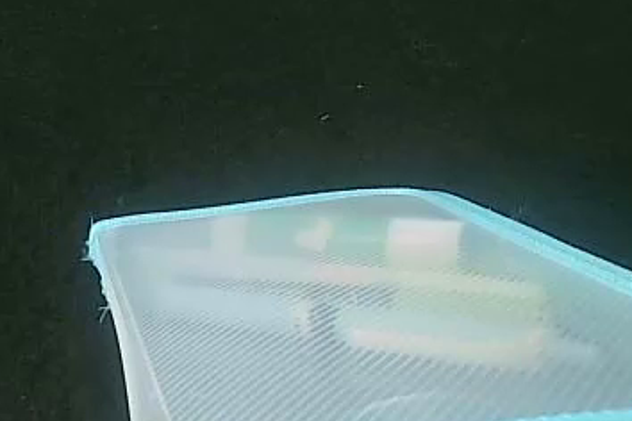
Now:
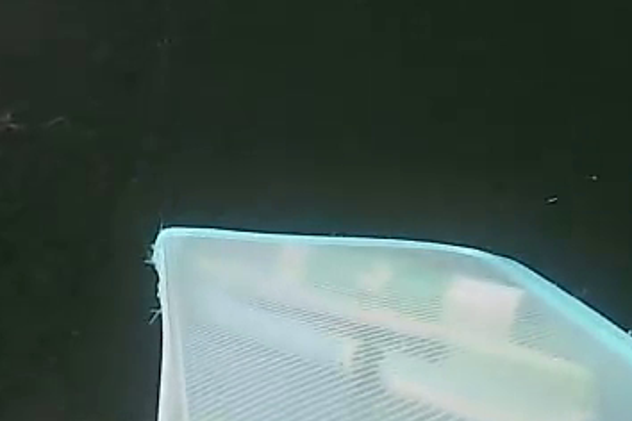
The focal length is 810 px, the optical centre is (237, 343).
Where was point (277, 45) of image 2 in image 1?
[25, 24]
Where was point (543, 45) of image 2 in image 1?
out of view
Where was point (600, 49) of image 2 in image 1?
out of view
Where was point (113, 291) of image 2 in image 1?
out of view
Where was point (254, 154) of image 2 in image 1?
[25, 139]
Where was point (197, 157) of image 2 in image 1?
out of view
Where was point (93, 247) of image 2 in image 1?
out of view
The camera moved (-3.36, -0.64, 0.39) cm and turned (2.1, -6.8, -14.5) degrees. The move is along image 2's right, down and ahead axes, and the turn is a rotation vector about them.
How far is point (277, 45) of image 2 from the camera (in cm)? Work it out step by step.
Match in image 1: (25, 24)
Lens distortion: small
With the camera's turn undone = (25, 24) rotated by (-2.1, 6.8, 14.5) degrees = (206, 33)
Parallax in x = 206 - 277 = -71 px
Pixels from centre = 206 - 237 = -31 px
Depth = (focal length * move right - pixels from centre * move ahead) / parallax = (810 * (-3.36) - (-31) * 0.39) / (-71) = (-2721.6 - (-12.09)) / (-71) = -2709.51 / (-71) = 38.2 cm
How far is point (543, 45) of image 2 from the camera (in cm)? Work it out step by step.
Match in image 1: out of view, so can't triangulate
Estimated depth ≈ 37.3 cm
